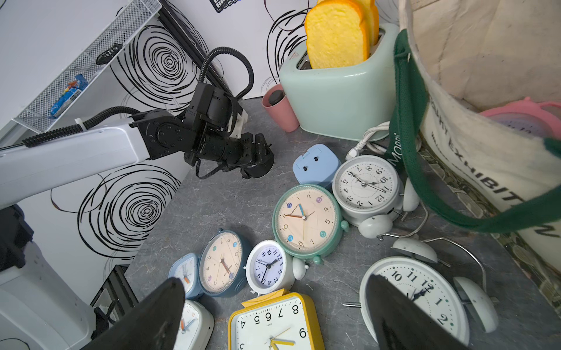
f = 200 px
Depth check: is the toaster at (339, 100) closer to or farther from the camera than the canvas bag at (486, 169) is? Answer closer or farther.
farther
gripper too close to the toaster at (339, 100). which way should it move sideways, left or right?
left
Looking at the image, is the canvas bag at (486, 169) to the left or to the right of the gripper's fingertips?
right
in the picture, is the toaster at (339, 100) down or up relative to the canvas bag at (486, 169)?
up
